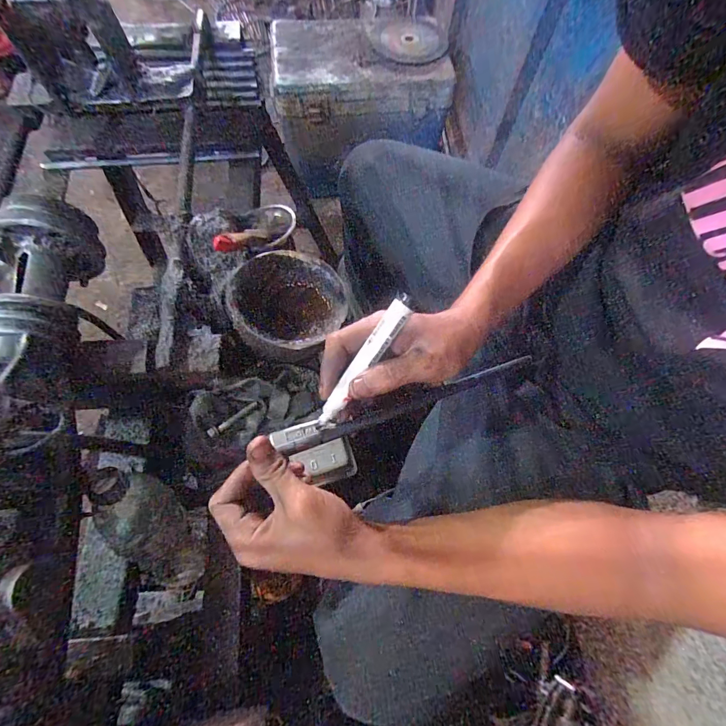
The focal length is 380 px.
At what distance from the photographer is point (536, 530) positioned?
0.298 m

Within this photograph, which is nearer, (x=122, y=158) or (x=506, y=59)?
(x=122, y=158)

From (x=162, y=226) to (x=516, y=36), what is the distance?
3.264 ft

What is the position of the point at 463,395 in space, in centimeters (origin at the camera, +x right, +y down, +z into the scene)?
(10.8, 3.5, 41.0)

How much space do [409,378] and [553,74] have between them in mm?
856

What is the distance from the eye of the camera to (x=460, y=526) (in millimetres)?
305

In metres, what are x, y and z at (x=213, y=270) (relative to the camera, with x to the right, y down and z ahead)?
(-0.162, -0.101, 0.413)

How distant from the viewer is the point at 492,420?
39.8 cm

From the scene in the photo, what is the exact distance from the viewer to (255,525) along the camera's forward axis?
0.277 metres

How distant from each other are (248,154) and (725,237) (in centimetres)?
55.7

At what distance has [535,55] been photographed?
785mm

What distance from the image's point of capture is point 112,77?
1.440 ft

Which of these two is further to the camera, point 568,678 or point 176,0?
point 176,0

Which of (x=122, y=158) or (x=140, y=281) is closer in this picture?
(x=122, y=158)

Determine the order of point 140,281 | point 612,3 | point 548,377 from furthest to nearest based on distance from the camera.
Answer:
point 140,281 → point 612,3 → point 548,377

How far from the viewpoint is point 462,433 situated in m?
0.403

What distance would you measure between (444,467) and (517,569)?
0.414ft

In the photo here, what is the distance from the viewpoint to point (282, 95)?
3.219 feet

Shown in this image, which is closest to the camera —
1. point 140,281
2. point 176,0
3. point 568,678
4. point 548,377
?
point 548,377

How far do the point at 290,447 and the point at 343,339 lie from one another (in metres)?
0.094

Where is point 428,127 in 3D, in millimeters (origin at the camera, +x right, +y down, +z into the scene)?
(186, -670, 1083)

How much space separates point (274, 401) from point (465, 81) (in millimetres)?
1086

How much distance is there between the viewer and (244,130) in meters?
0.578
